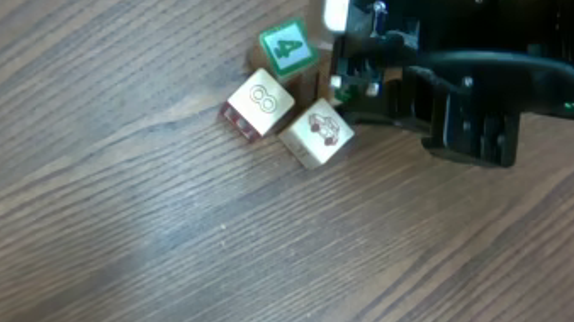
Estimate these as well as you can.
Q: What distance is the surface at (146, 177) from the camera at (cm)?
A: Approximately 34.0 centimetres.
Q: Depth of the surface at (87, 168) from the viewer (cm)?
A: Approximately 32.9 centimetres.
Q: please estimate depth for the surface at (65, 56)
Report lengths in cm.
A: 33.4 centimetres.
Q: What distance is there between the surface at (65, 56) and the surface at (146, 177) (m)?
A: Roughly 0.091 metres.
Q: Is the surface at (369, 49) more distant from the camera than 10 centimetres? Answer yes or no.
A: Yes
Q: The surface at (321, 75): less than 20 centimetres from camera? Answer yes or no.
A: No
